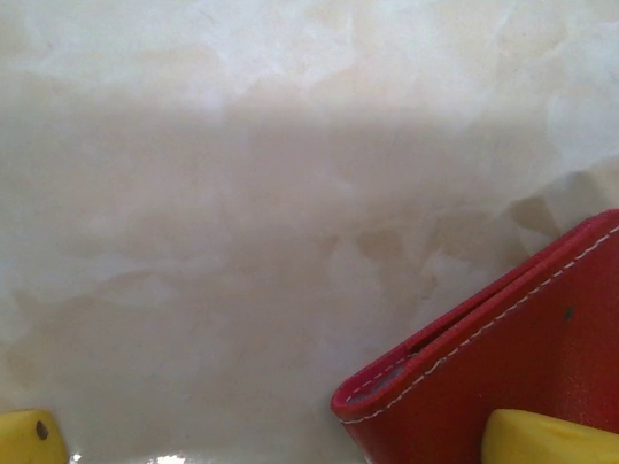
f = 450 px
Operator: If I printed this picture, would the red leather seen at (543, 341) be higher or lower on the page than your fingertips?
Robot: higher
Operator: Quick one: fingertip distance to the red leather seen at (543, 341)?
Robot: 60 millimetres
